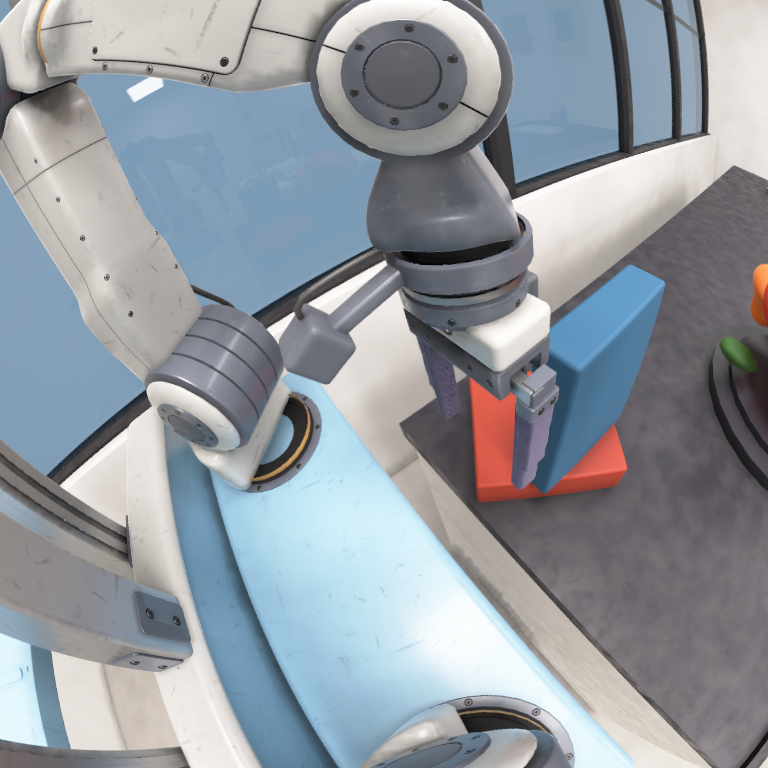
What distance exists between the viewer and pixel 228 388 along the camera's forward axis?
245mm

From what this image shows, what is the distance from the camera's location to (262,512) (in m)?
0.302

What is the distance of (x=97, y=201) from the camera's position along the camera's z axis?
0.499ft

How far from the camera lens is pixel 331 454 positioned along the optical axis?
1.077 feet

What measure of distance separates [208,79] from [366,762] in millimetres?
331

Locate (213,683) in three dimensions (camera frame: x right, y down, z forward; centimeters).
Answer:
(-10.5, 18.5, 13.9)

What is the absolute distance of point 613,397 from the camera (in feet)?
1.116

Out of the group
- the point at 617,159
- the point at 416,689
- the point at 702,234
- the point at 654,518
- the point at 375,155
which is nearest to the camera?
the point at 375,155

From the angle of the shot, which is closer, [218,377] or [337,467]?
[218,377]

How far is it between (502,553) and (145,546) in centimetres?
49.2

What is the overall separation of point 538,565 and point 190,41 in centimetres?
57.0

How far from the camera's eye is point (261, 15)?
0.064 m

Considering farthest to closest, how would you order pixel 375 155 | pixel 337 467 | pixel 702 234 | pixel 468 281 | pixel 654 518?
1. pixel 702 234
2. pixel 654 518
3. pixel 337 467
4. pixel 468 281
5. pixel 375 155

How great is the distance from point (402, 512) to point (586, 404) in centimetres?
19.4

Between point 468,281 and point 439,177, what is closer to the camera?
point 439,177

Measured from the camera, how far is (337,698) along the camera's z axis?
17.7cm

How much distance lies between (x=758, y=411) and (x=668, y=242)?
2.269 ft

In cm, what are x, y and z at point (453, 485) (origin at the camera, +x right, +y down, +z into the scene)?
(10.8, 15.8, 51.6)

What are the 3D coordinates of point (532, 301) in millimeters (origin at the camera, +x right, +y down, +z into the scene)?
(69, -38, 149)

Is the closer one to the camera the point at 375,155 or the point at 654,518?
the point at 375,155

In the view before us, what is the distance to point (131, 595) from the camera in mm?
140

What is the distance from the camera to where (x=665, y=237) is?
2.596ft

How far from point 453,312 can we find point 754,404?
2.203 feet
